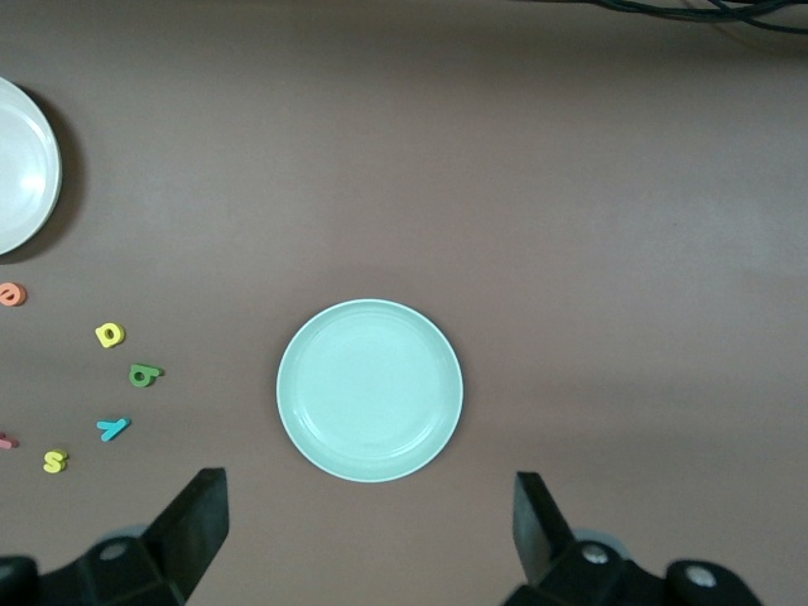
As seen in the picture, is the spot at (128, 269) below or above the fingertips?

above

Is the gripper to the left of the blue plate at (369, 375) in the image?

no

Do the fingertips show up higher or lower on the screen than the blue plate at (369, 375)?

lower

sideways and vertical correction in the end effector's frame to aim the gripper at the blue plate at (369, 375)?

2.8 cm left and 6.2 cm down

